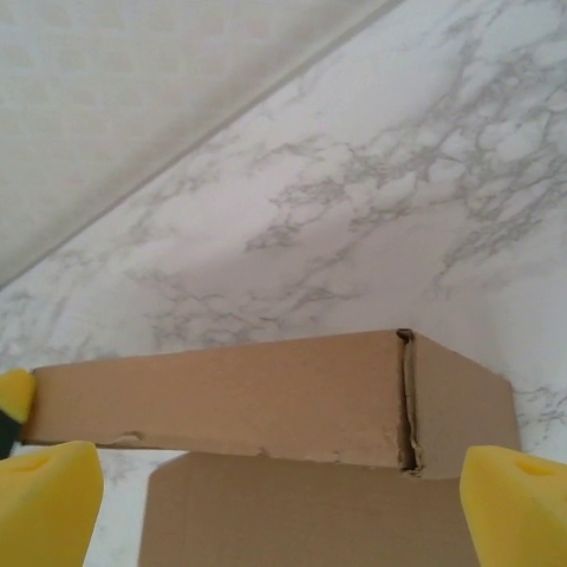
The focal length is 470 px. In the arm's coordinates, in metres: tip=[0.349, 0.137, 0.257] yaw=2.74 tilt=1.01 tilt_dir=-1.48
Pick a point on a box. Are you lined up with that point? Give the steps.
Box: pixel (366, 419)
Where the gripper would land if it went straight down: (531, 481)
Offset right in the picture ≈ -0.020 m
Offset up in the picture ≈ 0.020 m
Picture right, in the arm's axes = (cos(yaw), sin(yaw)) = (cos(2.74), sin(2.74)) = (-0.920, 0.391)
Picture up, in the arm's axes = (-sin(yaw), cos(yaw)) = (-0.391, -0.920)
Move = offset right × picture right + offset up × picture up = -0.020 × (-0.920, 0.391) + 0.020 × (-0.391, -0.920) = (0.011, -0.026) m
Goal = tip + move = (0.349, 0.137) + (0.011, -0.026) = (0.360, 0.111) m
Distance to move = √(0.011² + (-0.026)²) = 0.028 m
Lined up (within 0.02 m)? 0.028 ≥ 0.02, so no
